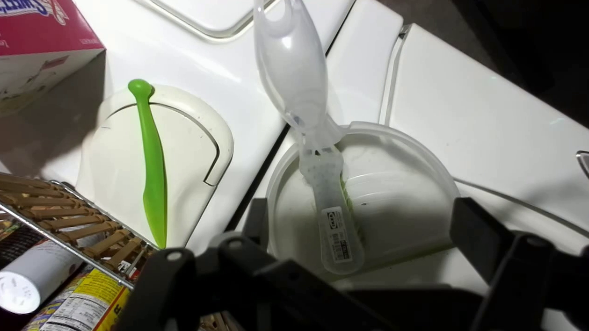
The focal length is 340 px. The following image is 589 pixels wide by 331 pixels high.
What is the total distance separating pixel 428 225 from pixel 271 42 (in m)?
0.258

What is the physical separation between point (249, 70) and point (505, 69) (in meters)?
1.078

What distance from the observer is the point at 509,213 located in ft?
1.218

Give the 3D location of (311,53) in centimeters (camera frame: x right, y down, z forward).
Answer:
(1.0, -6.5, 20.0)

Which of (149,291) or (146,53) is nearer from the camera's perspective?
(149,291)

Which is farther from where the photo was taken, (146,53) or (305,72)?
(146,53)

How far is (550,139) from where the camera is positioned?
37.9cm

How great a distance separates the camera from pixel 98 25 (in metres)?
0.308

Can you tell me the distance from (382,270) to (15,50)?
14.52 inches

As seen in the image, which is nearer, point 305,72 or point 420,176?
point 305,72

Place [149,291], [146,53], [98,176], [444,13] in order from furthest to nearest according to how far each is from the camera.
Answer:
1. [444,13]
2. [98,176]
3. [146,53]
4. [149,291]

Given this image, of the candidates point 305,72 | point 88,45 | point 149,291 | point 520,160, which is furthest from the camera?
point 520,160

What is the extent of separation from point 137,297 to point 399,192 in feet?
0.977

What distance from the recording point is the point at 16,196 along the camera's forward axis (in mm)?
276

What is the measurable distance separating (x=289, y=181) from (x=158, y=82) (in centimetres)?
15.5

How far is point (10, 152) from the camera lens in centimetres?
34.6

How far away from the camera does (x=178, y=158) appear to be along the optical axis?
32.7cm

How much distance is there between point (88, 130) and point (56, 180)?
70 mm

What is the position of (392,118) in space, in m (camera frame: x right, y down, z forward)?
(0.100, -0.048, 0.349)

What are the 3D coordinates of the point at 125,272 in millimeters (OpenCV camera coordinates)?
(-139, 89, 284)

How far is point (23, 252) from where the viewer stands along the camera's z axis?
0.964 feet

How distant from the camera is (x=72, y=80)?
320 mm

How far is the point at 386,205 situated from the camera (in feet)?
1.155
